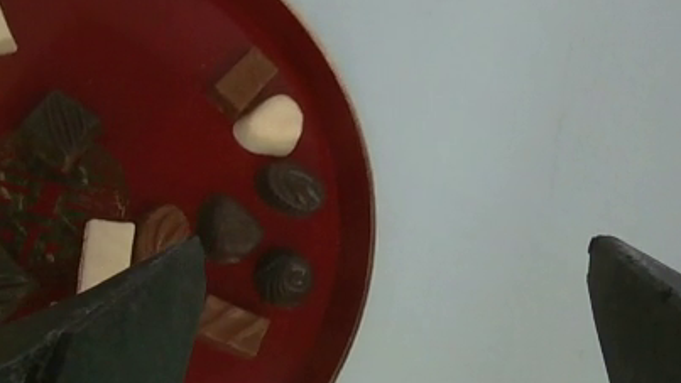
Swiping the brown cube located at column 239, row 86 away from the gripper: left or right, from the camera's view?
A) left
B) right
A
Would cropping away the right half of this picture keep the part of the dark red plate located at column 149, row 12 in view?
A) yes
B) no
A
